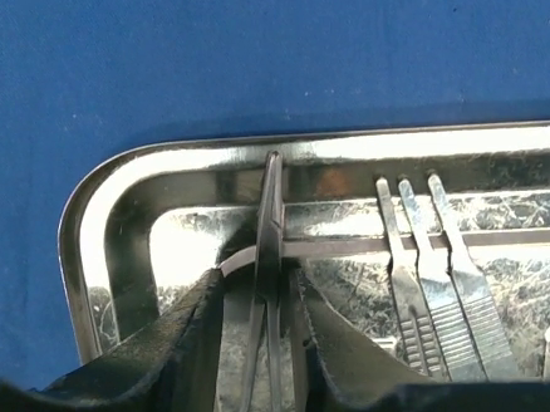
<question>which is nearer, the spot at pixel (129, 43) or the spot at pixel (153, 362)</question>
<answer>the spot at pixel (153, 362)</answer>
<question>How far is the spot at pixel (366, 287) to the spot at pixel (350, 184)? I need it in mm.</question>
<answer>approx. 33 millimetres</answer>
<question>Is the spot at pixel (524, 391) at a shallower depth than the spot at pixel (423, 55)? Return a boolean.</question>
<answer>true</answer>
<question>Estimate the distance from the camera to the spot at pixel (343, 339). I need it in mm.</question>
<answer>approx. 92 millimetres</answer>
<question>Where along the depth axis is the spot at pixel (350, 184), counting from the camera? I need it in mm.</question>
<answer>approx. 140 millimetres</answer>
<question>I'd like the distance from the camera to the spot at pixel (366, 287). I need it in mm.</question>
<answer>approx. 150 millimetres</answer>
